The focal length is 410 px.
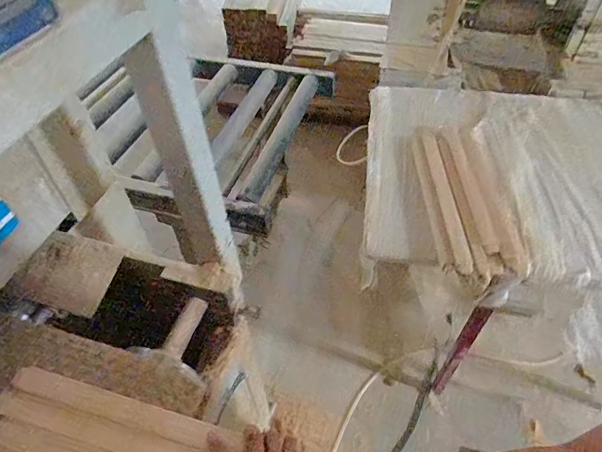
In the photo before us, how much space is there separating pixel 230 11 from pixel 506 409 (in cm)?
247.0

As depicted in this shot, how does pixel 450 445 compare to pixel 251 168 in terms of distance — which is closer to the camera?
pixel 450 445

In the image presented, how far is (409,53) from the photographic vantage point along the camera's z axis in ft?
5.567

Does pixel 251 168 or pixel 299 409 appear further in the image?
pixel 251 168

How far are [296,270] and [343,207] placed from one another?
433 mm

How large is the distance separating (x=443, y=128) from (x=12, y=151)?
97.9 centimetres

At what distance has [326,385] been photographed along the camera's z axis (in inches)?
58.91

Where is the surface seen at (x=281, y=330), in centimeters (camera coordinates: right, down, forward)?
(-7.5, 40.8, 161.3)

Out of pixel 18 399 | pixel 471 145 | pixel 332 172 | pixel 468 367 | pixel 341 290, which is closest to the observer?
pixel 18 399

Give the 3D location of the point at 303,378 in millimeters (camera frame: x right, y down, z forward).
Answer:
(9, 558, 1503)

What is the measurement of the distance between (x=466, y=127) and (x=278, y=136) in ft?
3.005

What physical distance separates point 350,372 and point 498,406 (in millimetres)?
521

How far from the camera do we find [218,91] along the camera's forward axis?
1696 millimetres

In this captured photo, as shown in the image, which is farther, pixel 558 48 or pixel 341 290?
pixel 341 290

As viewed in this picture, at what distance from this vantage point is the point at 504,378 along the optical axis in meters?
1.489

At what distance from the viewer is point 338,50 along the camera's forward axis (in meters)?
2.487

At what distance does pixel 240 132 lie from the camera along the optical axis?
6.149ft

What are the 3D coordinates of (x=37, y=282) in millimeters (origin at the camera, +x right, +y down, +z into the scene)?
(-457, 98, 712)

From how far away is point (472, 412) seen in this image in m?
1.418

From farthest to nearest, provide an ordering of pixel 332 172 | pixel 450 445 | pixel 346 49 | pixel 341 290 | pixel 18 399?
pixel 346 49 > pixel 332 172 > pixel 341 290 > pixel 450 445 > pixel 18 399

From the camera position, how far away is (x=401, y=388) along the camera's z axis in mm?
1489

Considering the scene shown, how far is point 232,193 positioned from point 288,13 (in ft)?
4.602

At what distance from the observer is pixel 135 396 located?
0.560 metres
